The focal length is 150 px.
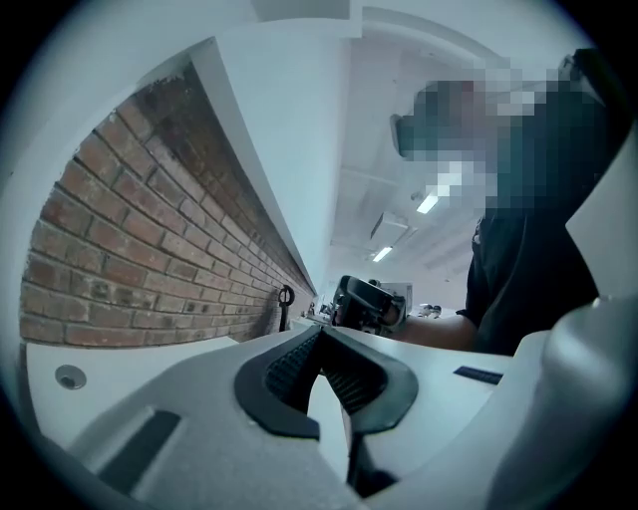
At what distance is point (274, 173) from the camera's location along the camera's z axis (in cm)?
51.8

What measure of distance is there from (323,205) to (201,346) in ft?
5.26

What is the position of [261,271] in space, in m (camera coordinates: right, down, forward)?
(-0.378, 0.118, 0.941)

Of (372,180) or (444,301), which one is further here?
(444,301)

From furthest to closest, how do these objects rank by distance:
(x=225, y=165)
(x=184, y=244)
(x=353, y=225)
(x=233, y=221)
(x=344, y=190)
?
(x=353, y=225), (x=344, y=190), (x=233, y=221), (x=225, y=165), (x=184, y=244)

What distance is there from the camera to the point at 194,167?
32.7 cm

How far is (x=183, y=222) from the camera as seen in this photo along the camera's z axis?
0.35 m

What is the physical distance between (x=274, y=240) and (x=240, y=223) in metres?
0.40

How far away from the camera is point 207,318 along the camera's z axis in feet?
1.72

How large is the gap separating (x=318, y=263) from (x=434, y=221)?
241.4cm

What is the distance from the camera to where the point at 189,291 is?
1.376ft

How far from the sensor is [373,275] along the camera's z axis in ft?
16.91

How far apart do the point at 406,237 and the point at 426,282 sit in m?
2.68

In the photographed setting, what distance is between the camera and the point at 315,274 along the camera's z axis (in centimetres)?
268.4

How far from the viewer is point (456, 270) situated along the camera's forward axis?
145.02 inches

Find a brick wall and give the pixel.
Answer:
(151, 230)

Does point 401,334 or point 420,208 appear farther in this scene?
point 420,208

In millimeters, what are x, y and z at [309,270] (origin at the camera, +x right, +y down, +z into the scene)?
(-130, 217, 1893)
